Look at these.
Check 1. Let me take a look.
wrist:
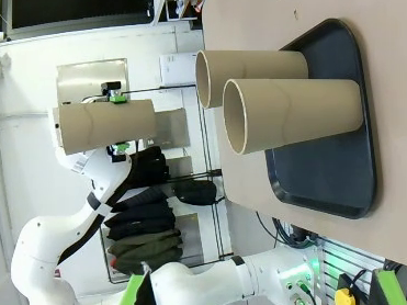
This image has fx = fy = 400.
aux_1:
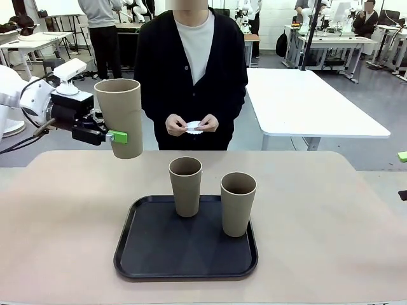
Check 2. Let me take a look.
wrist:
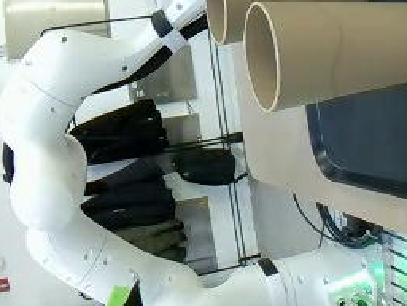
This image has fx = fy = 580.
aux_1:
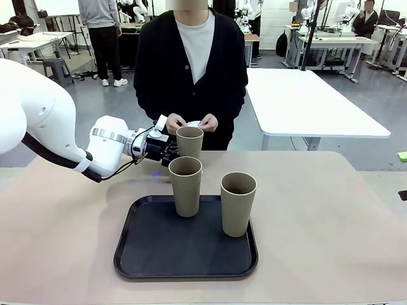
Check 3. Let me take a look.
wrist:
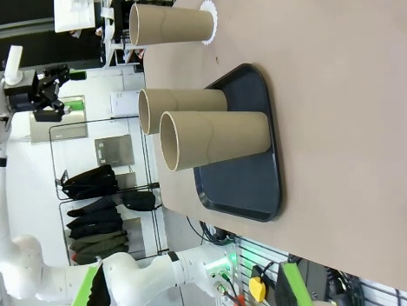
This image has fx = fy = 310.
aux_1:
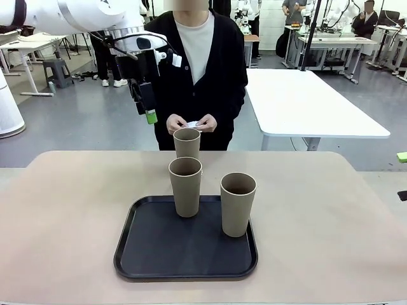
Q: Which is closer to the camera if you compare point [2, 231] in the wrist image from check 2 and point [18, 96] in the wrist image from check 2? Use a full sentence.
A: In the depth comparison of point [2, 231] in the wrist image from check 2 and point [18, 96] in the wrist image from check 2, the closer one is point [18, 96] in the wrist image from check 2.
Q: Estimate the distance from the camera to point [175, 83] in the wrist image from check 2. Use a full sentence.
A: The estimated depth of point [175, 83] in the wrist image from check 2 from the camera is 4.324 meters.
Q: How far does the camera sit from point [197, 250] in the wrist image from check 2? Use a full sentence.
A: The camera is separated from point [197, 250] in the wrist image from check 2 by 4.366 meters.
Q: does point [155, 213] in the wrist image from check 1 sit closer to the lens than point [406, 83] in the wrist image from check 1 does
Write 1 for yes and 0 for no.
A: 0
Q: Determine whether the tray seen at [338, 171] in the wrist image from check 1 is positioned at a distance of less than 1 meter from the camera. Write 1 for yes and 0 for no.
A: 1
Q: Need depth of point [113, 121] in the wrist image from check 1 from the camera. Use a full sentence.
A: Along the camera's viewing axis, point [113, 121] in the wrist image from check 1 is 0.659 meters out.
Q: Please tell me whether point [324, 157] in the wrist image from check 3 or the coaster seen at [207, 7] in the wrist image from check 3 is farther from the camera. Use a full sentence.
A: Between point [324, 157] in the wrist image from check 3 and the coaster seen at [207, 7] in the wrist image from check 3, the object deeper in the scene is the coaster seen at [207, 7] in the wrist image from check 3.
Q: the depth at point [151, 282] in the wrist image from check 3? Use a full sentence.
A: The depth at point [151, 282] in the wrist image from check 3 is 0.887 meters.
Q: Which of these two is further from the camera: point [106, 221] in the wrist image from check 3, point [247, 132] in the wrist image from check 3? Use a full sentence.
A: Comparing how far point [106, 221] in the wrist image from check 3 and point [247, 132] in the wrist image from check 3 are from the camera, the farther is point [106, 221] in the wrist image from check 3.
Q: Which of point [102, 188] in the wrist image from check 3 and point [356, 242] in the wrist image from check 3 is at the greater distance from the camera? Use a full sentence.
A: Depth comparison of point [102, 188] in the wrist image from check 3 and point [356, 242] in the wrist image from check 3: the farther is point [102, 188] in the wrist image from check 3.
